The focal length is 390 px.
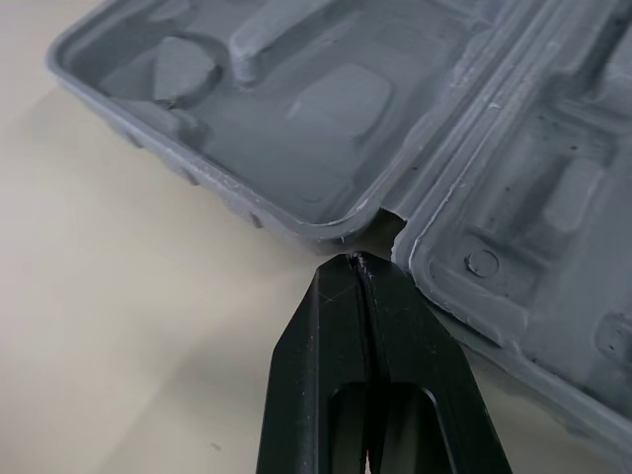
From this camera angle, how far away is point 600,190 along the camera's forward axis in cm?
10.8

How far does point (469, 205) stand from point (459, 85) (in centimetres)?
3.9

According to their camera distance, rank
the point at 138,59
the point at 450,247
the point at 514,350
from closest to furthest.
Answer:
the point at 514,350 < the point at 450,247 < the point at 138,59

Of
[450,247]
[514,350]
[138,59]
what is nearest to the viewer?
[514,350]

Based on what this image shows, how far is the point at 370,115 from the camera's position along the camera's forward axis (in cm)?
11.8

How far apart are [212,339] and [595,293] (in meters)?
0.098

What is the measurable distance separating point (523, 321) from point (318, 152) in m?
0.069

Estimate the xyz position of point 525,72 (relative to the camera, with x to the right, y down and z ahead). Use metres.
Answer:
(0.061, -0.048, 0.112)

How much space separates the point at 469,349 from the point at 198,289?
6.7 centimetres

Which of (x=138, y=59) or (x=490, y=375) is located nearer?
(x=490, y=375)

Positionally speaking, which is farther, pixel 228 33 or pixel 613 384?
pixel 228 33

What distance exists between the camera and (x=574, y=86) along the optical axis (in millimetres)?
118

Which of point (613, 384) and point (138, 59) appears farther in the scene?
point (138, 59)

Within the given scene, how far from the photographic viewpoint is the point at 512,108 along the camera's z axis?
0.107m

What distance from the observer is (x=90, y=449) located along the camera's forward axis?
88mm

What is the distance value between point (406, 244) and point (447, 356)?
0.030m

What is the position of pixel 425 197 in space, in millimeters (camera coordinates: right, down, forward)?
(25, -9, 91)

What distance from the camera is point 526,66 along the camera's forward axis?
0.113 m

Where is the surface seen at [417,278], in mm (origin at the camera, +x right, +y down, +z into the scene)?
(21, 9, 82)

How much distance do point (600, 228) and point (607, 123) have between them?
0.037m

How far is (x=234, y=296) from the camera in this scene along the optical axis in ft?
0.325

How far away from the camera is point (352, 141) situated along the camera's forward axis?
0.114 m

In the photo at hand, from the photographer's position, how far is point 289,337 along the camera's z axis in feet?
0.212
